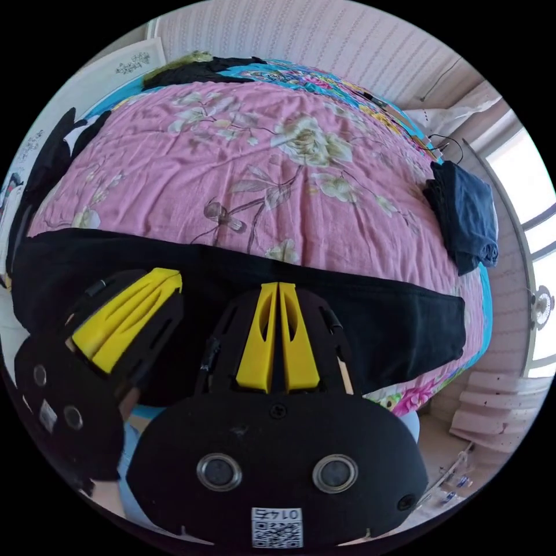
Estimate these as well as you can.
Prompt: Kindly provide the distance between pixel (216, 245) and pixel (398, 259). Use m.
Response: about 0.237 m

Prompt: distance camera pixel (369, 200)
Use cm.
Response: about 20.4 cm

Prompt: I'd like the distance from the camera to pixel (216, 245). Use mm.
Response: about 152 mm

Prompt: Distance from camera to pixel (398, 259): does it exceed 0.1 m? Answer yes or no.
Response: yes

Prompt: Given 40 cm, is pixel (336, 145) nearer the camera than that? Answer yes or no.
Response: yes

